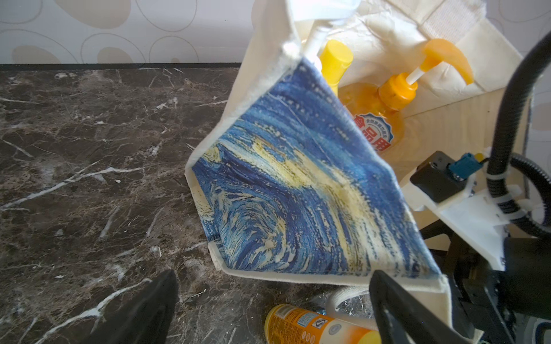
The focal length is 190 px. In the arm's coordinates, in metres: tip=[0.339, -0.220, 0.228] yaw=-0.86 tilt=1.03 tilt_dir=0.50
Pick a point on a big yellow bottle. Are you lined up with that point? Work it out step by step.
Big yellow bottle: at (293, 325)
Where the gripper would land if lowered vertically: (224, 287)
Gap right in the image ≈ 0.063 m
Gap up in the image ≈ -0.034 m
Image right, in the arm's axes = (cos(yaw), sin(yaw)) = (cos(-0.86), sin(-0.86)) = (0.652, -0.758)
Image up, in the arm's axes = (-sin(yaw), cos(yaw)) = (0.758, 0.652)
Move = gap right × image right + gap up × image up = 0.063 × (0.652, -0.758) + (-0.034) × (0.758, 0.652) = (0.015, -0.070) m
New position = tip + move = (0.339, -0.220) + (0.015, -0.070) = (0.354, -0.290) m
Distance to move = √(0.015² + (-0.070)²) = 0.072 m
Lined up (within 0.02 m)? 0.072 ≥ 0.02, so no
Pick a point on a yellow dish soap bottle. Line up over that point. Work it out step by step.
Yellow dish soap bottle: at (374, 104)
Where the gripper would land if lowered vertically: (224, 287)
Gap right in the image ≈ 0.144 m
Gap up in the image ≈ 0.187 m
Image right, in the arm's axes = (cos(yaw), sin(yaw)) = (cos(-0.86), sin(-0.86)) = (0.652, -0.758)
Image up, in the arm's axes = (-sin(yaw), cos(yaw)) = (0.758, 0.652)
Move = gap right × image right + gap up × image up = 0.144 × (0.652, -0.758) + 0.187 × (0.758, 0.652) = (0.236, 0.013) m
New position = tip + move = (0.339, -0.220) + (0.236, 0.013) = (0.575, -0.207) m
Distance to move = √(0.236² + 0.013²) = 0.236 m
Lined up to begin with (within 0.02 m)? 0.236 ≥ 0.02, so no
